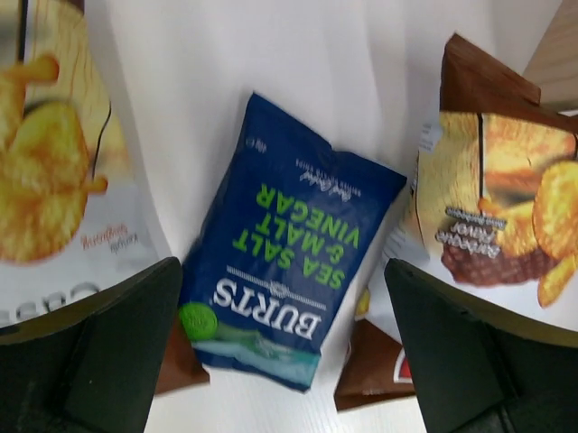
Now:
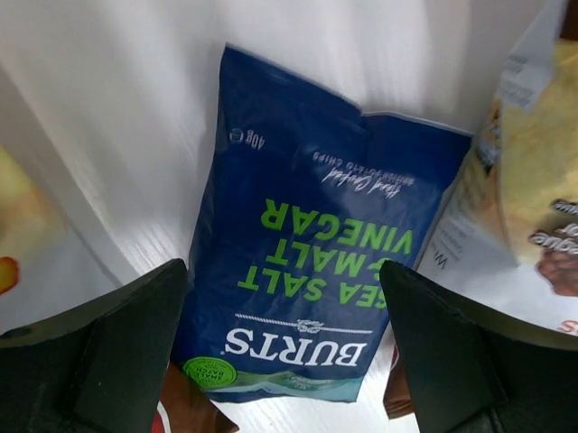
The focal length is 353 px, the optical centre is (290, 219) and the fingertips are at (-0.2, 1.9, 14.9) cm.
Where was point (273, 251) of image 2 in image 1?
[260, 221]
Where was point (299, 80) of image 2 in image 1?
[294, 119]
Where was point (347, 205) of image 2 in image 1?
[314, 198]
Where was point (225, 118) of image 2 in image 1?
[245, 132]
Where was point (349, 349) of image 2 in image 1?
[307, 320]
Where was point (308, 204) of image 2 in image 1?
[288, 192]
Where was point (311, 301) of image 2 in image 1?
[282, 268]
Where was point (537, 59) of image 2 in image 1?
[434, 123]
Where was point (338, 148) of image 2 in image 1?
[312, 160]
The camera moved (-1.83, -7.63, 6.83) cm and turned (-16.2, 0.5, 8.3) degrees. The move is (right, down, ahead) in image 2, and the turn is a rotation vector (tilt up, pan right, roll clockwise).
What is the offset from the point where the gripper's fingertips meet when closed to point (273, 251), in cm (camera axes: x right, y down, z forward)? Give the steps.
Same point in image 1: (260, 221)
Lens distortion: small
Without the rotation = (260, 221) rotated by (16.2, -0.5, -8.3) degrees = (249, 124)
Parallax in y = 124 - 251 = -127 px
Pixels from centre = 124 - 219 = -95 px
Depth = (focal length * move down - pixels from centre * move ahead) / parallax = (353 * (-7.63) - (-95) * 6.83) / (-127) = (-2693.39 - (-648.85)) / (-127) = -2044.54 / (-127) = 16.1 cm
Right of the camera = (x - centre x) * depth / focal length = (273 - 290) * 16.1 / 353 = -0.8 cm
Down from the camera = (y - centre y) * depth / focal length = (251 - 219) * 16.1 / 353 = 1.5 cm
Offset = (right, down, depth) - fingertips = (-0.8, 1.5, 16.1) - (-0.2, 1.9, 14.9) = (-0.6, -0.4, 1.2) cm
Would the fingertips close on that exact spot? maybe
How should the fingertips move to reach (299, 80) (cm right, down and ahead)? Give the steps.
Same point in image 1: (294, 119)
Lens distortion: small
Without the rotation = (294, 119) rotated by (16.2, -0.5, -8.3) degrees = (267, -1)
Parallax in y = -1 - 80 = -81 px
Pixels from centre = -1 - 219 = -220 px
Depth = (focal length * move down - pixels from centre * move ahead) / parallax = (353 * (-7.63) - (-220) * 6.83) / (-81) = (-2693.39 - (-1502.6)) / (-81) = -1190.79 / (-81) = 14.7 cm
Right of the camera = (x - centre x) * depth / focal length = (299 - 290) * 14.7 / 353 = 0.4 cm
Down from the camera = (y - centre y) * depth / focal length = (80 - 219) * 14.7 / 353 = -5.8 cm
Offset = (right, down, depth) - fingertips = (0.4, -5.8, 14.7) - (-0.2, 1.9, 14.9) = (0.6, -7.7, -0.2) cm
Would the fingertips close on that exact spot? no
